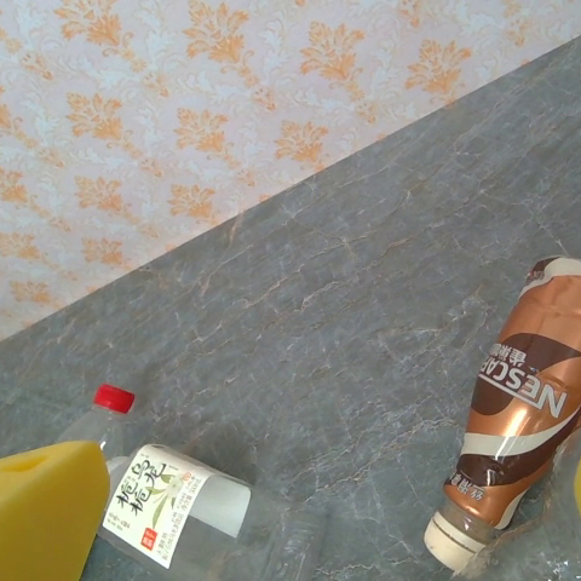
<question>If this photo were flipped vertically, top to bottom, would the red cap near <113, 398> be on the left or right side of the brown bottle near <546, 369>?</question>
<answer>Left.</answer>
<question>To focus on the red cap near <113, 398> instead of the brown bottle near <546, 369>, should a photographer set the lens nearer or farther?</question>
<answer>Farther.</answer>
<question>Shifting my gaze from the red cap near <113, 398> to the brown bottle near <546, 369> in this shot, do my eyes move right or left?</question>
<answer>Right.</answer>
<question>If I tell someone to run a cable straight from the camera to one object, which needs more cable, the brown bottle near <546, 369> or the red cap near <113, 398>?</question>
<answer>The red cap.</answer>
